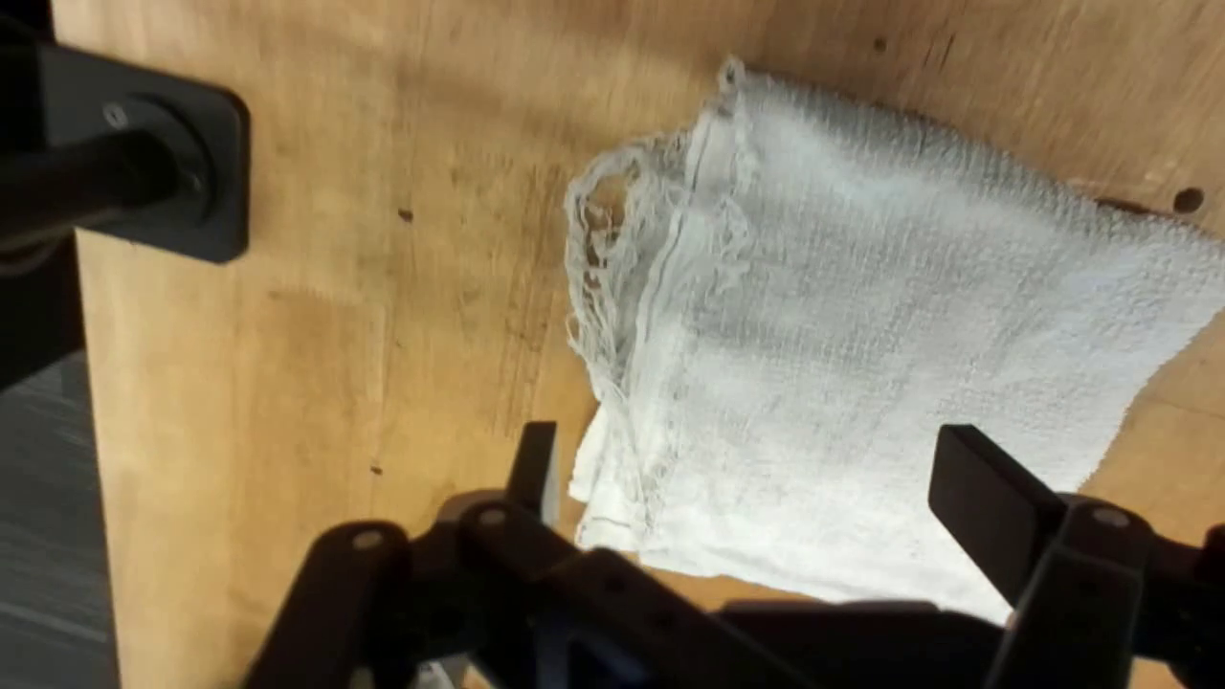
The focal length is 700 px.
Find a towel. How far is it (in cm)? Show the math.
Location: (848, 288)
Endpoints: (567, 274), (1107, 446)
Size in pixels = √((1107 − 567)² + (446 − 274)²) = 567 px
Physical size ≈ 24.1 cm
Depth = focal length × physical size ÷ size in pixels = 700 × 24.1 ÷ 567 = 29.8 cm
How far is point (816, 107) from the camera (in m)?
0.254
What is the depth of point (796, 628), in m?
0.092
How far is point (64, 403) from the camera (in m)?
1.292
